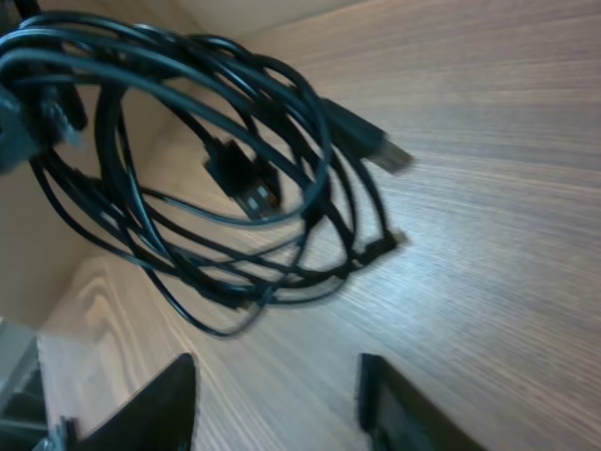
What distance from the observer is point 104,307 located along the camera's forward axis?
688 mm

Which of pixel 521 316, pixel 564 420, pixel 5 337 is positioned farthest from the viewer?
pixel 5 337

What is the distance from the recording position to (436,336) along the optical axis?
0.285 meters

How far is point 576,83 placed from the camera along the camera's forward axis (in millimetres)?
306

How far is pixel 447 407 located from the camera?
259 mm

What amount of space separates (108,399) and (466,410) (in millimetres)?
481

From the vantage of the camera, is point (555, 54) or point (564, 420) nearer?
point (564, 420)

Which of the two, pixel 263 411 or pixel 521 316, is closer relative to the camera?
pixel 521 316

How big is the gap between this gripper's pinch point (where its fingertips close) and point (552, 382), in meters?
0.205

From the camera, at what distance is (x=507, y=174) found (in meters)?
0.307

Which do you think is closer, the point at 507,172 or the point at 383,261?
the point at 507,172

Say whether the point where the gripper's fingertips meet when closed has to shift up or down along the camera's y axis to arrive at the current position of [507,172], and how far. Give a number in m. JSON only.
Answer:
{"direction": "up", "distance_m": 0.074}

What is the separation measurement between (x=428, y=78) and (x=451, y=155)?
11.0cm

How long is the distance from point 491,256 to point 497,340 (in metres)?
0.059

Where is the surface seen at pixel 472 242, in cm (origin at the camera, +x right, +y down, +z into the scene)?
(12.5, 1.2, 30.1)

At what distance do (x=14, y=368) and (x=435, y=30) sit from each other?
2.386 metres

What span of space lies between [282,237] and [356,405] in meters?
0.203

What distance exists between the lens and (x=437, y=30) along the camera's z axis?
1.446 feet

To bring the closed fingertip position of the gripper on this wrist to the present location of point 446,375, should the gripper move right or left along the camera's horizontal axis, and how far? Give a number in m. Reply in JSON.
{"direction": "right", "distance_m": 0.099}

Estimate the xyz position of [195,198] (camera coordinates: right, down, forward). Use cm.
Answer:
(-16.8, -4.3, 64.5)

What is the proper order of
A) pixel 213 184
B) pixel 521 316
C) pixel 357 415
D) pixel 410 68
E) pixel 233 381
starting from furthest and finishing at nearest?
pixel 213 184 → pixel 410 68 → pixel 233 381 → pixel 357 415 → pixel 521 316

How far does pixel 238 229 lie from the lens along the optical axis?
51.9 cm

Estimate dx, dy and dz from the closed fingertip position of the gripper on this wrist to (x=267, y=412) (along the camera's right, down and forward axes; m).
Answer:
(-0.025, 0.128, 0.257)

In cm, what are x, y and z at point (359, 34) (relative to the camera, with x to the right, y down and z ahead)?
(7.9, -25.6, 54.5)

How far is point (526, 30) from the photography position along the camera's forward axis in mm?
360

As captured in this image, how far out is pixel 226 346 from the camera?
428 mm

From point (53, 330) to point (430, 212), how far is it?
81.0 cm
